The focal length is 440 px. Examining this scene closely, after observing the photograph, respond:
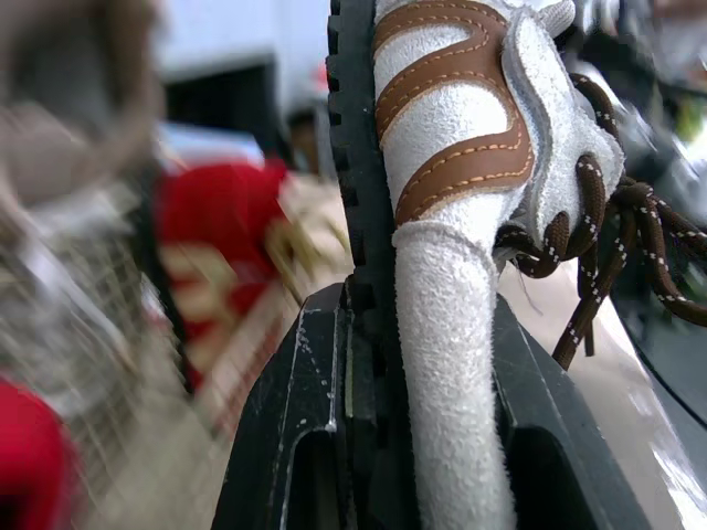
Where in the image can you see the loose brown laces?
[619,220]

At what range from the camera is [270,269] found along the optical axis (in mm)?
211

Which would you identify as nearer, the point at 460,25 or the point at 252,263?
the point at 460,25

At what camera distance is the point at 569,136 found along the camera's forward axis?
0.267 ft

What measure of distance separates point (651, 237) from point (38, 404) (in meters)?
0.15

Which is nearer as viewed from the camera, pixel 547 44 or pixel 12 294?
pixel 547 44

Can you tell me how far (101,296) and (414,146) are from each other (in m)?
0.16

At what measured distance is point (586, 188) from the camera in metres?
0.09

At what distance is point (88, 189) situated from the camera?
6.72 inches

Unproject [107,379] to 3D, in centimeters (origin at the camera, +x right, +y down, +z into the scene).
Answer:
(-10.5, 5.0, 17.9)

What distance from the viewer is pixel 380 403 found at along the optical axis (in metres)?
0.06

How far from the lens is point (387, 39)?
8.9 centimetres

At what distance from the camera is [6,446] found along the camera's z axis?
8.2 centimetres

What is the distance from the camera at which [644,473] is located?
284mm

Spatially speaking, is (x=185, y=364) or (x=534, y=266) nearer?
(x=534, y=266)

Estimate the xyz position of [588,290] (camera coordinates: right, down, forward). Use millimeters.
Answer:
(58, 8, 108)

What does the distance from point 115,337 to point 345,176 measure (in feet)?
0.43

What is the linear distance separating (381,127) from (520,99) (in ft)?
0.08
